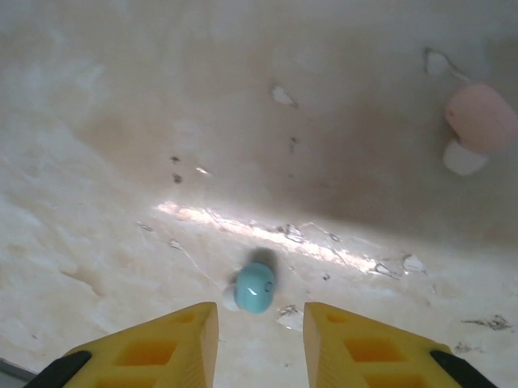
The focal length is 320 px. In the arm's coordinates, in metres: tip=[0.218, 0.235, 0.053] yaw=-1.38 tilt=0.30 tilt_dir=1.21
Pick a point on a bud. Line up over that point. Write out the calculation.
Bud: pixel (255, 289)
Spot straight below the gripper: (287, 251)
Error right in the picture ≈ -0.011 m
Error up in the picture ≈ -0.012 m
Picture right, in the arm's axes = (cos(yaw), sin(yaw)) = (cos(-1.38), sin(-1.38)) = (0.190, -0.982)
Picture up, in the arm's axes = (-sin(yaw), cos(yaw)) = (0.982, 0.190)
Move = error right × picture right + error up × picture up = -0.011 × (0.190, -0.982) + (-0.012) × (0.982, 0.190) = (-0.014, 0.009) m
Target = tip + move = (0.218, 0.235) + (-0.014, 0.009) = (0.204, 0.244) m
Length of the move = √((-0.014)² + 0.009²) = 0.017 m
Lined up already (within 0.02 m)? 0.017 < 0.02, so yes
